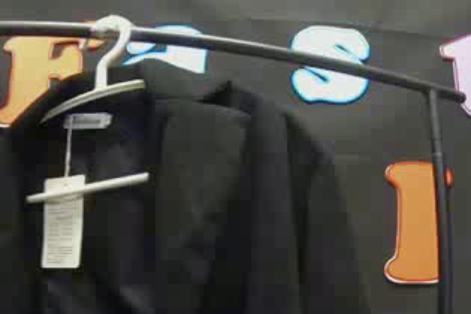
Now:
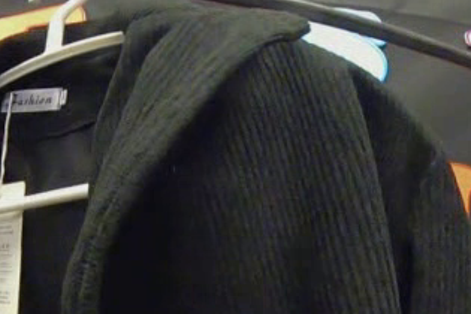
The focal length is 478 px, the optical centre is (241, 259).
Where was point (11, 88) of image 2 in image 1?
[71, 112]
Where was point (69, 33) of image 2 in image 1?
[110, 76]
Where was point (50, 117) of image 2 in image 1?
[97, 132]
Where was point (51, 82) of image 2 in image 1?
[99, 109]
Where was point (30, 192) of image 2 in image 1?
[88, 181]
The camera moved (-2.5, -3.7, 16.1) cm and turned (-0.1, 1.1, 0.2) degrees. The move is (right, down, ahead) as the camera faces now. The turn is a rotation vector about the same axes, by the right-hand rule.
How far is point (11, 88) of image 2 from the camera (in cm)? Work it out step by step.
Match in image 1: (71, 112)
Lens distortion: too large to triangulate
Depth by eye: about 28.4 cm
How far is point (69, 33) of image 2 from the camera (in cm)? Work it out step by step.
Match in image 1: (110, 76)
Lens distortion: too large to triangulate
Depth by eye: about 26.8 cm
